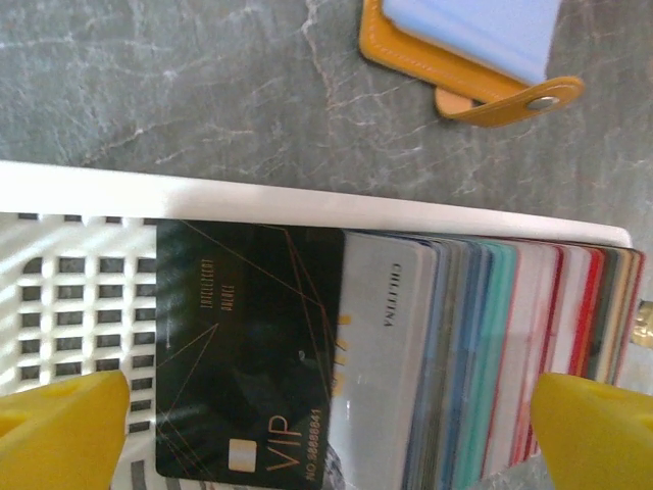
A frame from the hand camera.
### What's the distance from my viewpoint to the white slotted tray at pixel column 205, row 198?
8.3 cm

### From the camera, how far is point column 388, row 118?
15.5 cm

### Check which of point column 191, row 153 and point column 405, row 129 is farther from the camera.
Point column 405, row 129

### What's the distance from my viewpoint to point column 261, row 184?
13.3 cm

